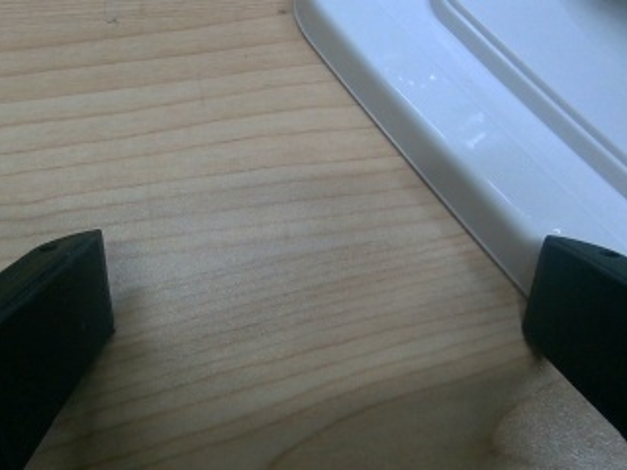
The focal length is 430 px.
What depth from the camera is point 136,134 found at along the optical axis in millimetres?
115

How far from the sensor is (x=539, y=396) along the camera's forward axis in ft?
0.31

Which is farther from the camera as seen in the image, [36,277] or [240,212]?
[240,212]

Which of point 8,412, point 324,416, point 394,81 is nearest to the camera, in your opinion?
point 8,412

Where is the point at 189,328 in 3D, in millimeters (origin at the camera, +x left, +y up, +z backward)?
(28, -21, -95)

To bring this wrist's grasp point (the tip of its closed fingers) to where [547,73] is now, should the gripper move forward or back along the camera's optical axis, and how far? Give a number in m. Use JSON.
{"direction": "forward", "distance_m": 0.022}

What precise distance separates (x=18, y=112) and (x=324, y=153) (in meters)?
0.09

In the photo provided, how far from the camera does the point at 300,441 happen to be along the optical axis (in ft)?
0.29

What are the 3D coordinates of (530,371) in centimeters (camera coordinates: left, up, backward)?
(-4.8, -3.0, -9.8)

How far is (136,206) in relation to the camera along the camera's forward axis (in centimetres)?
10.6

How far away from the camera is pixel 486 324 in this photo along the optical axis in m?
0.10

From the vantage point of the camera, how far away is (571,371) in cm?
7.8

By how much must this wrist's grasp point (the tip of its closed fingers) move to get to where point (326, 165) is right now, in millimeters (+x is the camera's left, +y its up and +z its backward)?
(-3, 26, -2)

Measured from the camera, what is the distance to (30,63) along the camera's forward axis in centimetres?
12.3

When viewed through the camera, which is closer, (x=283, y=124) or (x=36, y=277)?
(x=36, y=277)

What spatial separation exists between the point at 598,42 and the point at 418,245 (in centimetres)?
9.8

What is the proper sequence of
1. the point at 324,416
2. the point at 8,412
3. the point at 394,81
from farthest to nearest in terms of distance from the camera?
the point at 394,81 → the point at 324,416 → the point at 8,412

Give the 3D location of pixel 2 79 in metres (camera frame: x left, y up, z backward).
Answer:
(0.093, 0.047, -0.120)

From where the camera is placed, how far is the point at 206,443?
3.37 inches

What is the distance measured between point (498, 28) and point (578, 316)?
105 mm

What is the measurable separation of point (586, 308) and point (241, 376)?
0.07 meters

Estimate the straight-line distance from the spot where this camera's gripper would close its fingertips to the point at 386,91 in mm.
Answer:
50

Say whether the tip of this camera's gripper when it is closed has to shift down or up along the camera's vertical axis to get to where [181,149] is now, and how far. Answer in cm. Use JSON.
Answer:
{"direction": "up", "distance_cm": 3.1}

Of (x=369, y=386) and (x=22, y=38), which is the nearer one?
(x=369, y=386)

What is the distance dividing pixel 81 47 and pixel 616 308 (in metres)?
0.15

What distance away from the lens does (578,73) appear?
0.14m

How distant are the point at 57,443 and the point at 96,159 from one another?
0.229ft
